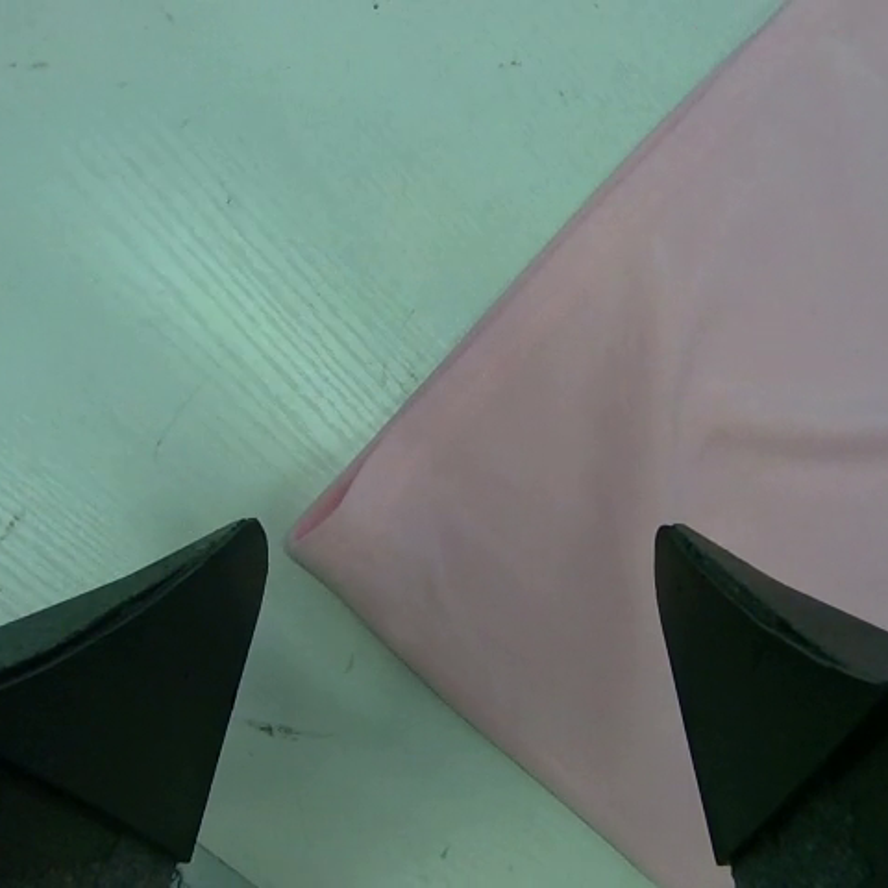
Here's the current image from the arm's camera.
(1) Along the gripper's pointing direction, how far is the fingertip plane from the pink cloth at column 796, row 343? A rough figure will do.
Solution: Roughly 5 inches
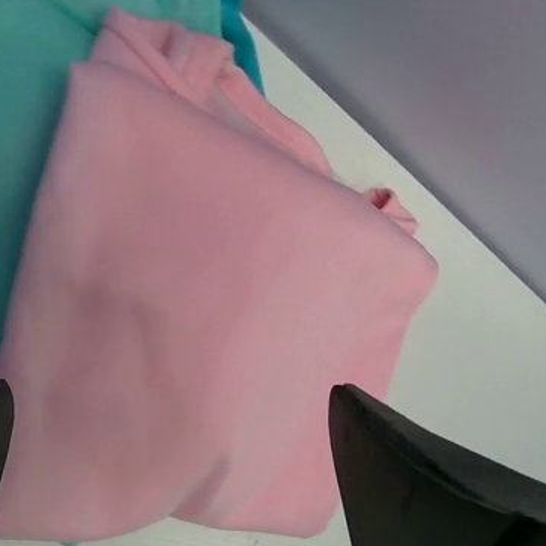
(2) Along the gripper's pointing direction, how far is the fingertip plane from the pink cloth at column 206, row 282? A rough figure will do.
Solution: Roughly 3 inches
